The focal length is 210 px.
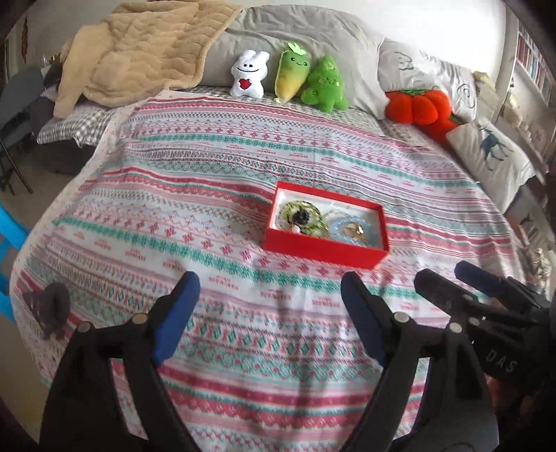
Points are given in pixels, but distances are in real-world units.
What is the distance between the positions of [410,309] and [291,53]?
75.0 cm

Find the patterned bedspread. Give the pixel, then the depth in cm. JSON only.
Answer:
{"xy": [174, 209], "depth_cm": 31.0}

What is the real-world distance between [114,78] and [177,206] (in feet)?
2.48

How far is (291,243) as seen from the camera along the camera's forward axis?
0.28 m

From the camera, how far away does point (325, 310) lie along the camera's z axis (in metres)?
0.26

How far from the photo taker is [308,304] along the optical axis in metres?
0.26

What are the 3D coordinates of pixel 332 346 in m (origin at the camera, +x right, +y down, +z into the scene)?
(0.077, 0.155, 0.218)

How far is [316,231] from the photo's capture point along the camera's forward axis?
0.966 ft

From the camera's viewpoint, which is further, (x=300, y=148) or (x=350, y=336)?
(x=300, y=148)

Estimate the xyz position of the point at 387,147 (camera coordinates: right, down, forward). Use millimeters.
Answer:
(315, -189, 482)

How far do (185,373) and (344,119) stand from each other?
2.382 ft

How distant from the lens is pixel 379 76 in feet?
2.31

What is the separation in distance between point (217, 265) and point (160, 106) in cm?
51.1

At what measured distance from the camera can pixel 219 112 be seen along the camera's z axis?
0.49m

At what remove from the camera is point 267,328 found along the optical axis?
23.4 centimetres

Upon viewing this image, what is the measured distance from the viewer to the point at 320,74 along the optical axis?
0.56 metres

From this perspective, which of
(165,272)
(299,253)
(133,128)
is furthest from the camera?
(133,128)

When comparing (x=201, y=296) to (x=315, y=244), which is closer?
(x=201, y=296)
